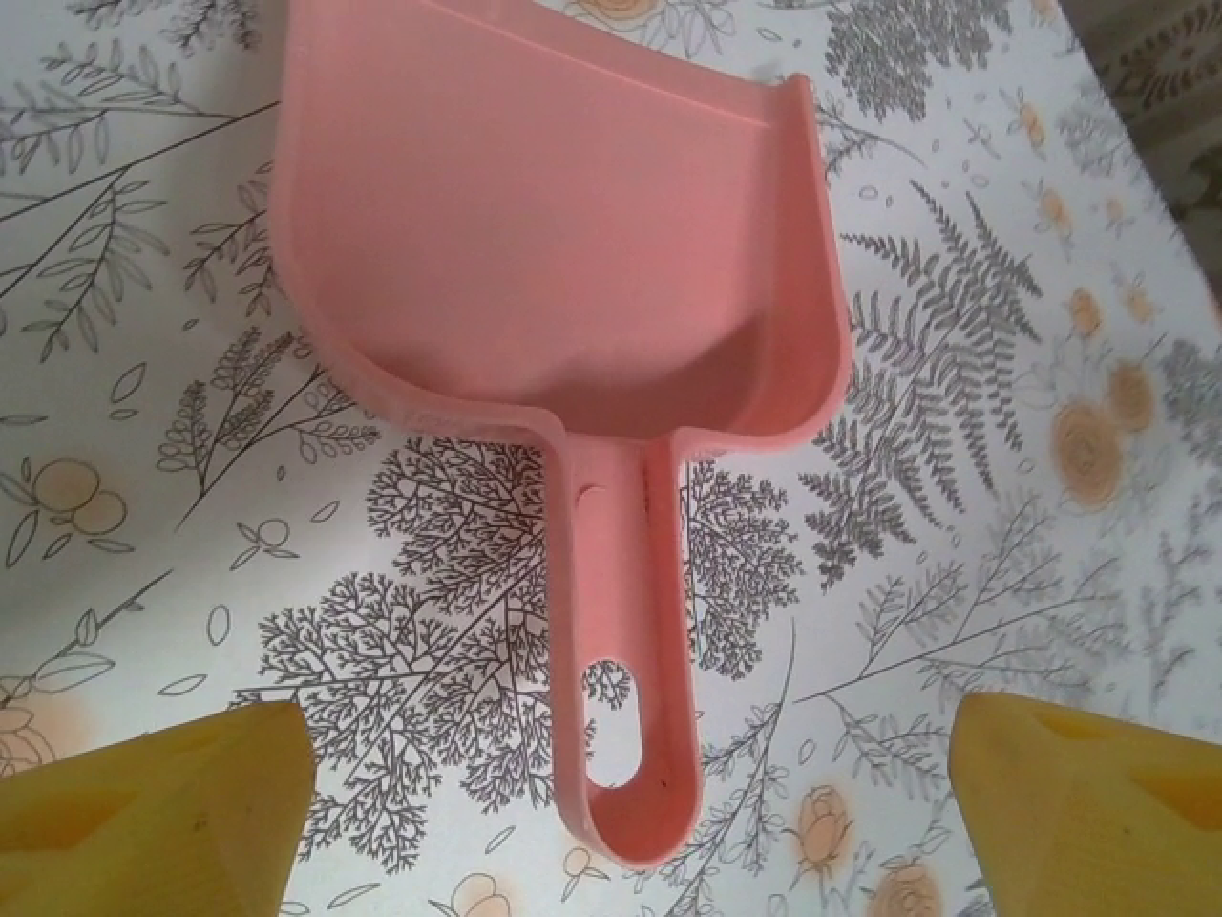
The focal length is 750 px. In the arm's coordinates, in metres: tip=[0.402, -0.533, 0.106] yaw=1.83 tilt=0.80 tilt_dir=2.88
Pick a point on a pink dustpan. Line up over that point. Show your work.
Pink dustpan: at (554, 230)
Going straight down, the gripper lands at: (466, 690)
Offset right in the picture ≈ 0.017 m
Offset up in the picture ≈ 0.112 m
Picture right, in the arm's axes = (cos(yaw), sin(yaw)) = (cos(1.83), sin(1.83)) = (-0.256, 0.967)
Picture up, in the arm's axes = (-sin(yaw), cos(yaw)) = (-0.967, -0.256)
Move = offset right * picture right + offset up * picture up = 0.017 * (-0.256, 0.967) + 0.112 * (-0.967, -0.256) = (-0.113, -0.012) m
New position = tip + move = (0.402, -0.533) + (-0.113, -0.012) = (0.289, -0.545) m
Distance to move = sqrt((-0.113)^2 + (-0.012)^2) = 0.114 m
Lined up to begin with (within 0.02 m)? 0.114 >= 0.02, so no
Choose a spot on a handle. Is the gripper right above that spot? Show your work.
Handle: at (621, 612)
Going straight down, the gripper lands at: (466, 690)
Offset right in the picture ≈ 0.023 m
Offset up in the picture ≈ 0.016 m
Picture right, in the arm's axes = (cos(yaw), sin(yaw)) = (cos(1.83), sin(1.83)) = (-0.256, 0.967)
Picture up, in the arm's axes = (-sin(yaw), cos(yaw)) = (-0.967, -0.256)
Move = offset right * picture right + offset up * picture up = 0.023 * (-0.256, 0.967) + 0.016 * (-0.967, -0.256) = (-0.021, 0.018) m
New position = tip + move = (0.402, -0.533) + (-0.021, 0.018) = (0.381, -0.515) m
Distance to move = sqrt((-0.021)^2 + 0.018^2) = 0.028 m
Lined up (within 0.02 m)? 0.028 >= 0.02, so no
